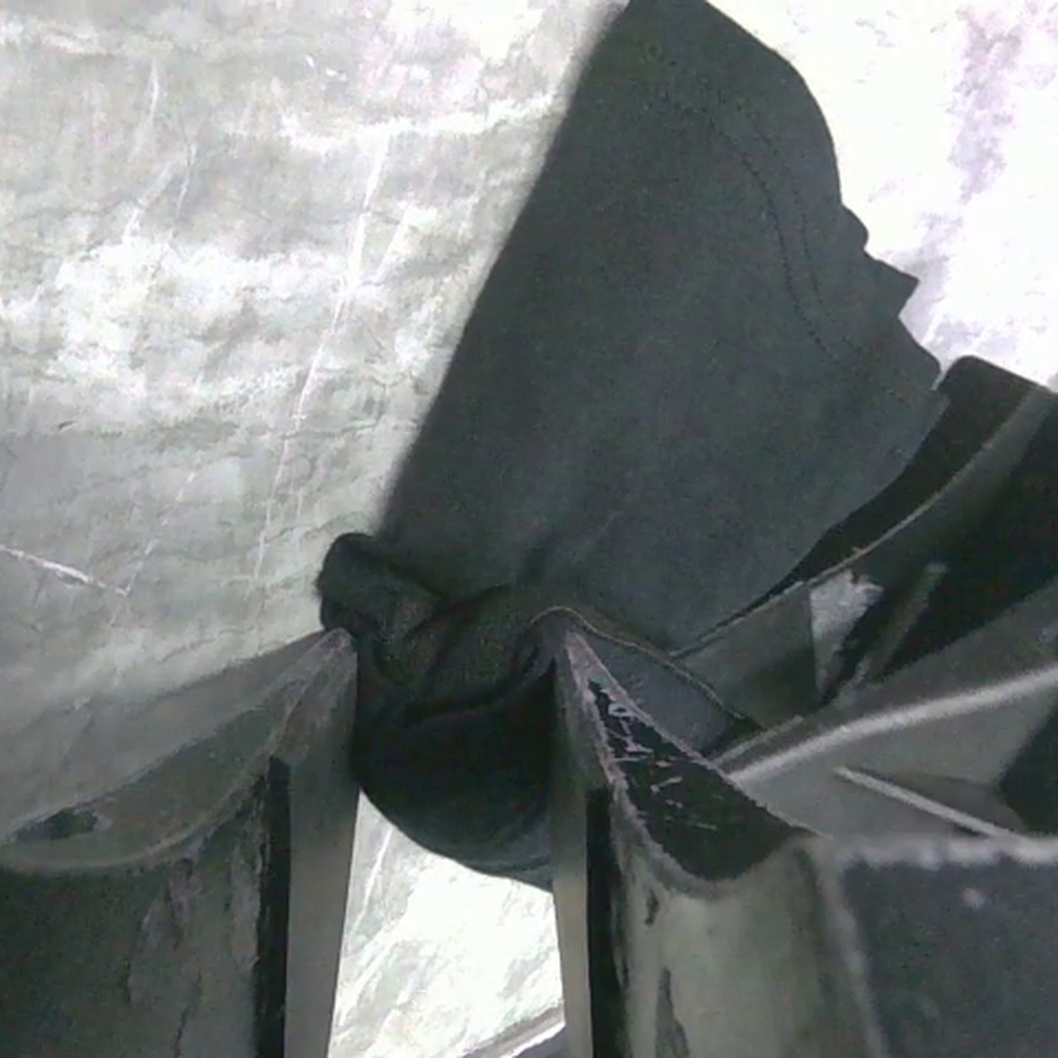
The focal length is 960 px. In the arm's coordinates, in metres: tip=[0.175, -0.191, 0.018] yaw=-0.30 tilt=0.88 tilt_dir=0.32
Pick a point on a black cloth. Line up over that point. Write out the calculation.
Black cloth: at (686, 397)
Spot straight below the gripper: (454, 646)
Gap right in the image ≈ 0.060 m
Gap up in the image ≈ 0.028 m
Image right, in the arm's axes = (cos(yaw), sin(yaw)) = (cos(-0.30), sin(-0.30)) = (0.955, -0.296)
Image up, in the arm's axes = (-sin(yaw), cos(yaw)) = (0.296, 0.955)
Move = gap right · image right + gap up · image up = 0.060 · (0.955, -0.296) + 0.028 · (0.296, 0.955) = (0.066, 0.009) m
Goal = tip + move = (0.175, -0.191) + (0.066, 0.009) = (0.241, -0.182) m
Distance to move = √(0.066² + 0.009²) = 0.067 m
Lined up before the move (within 0.02 m)? 0.067 ≥ 0.02, so no
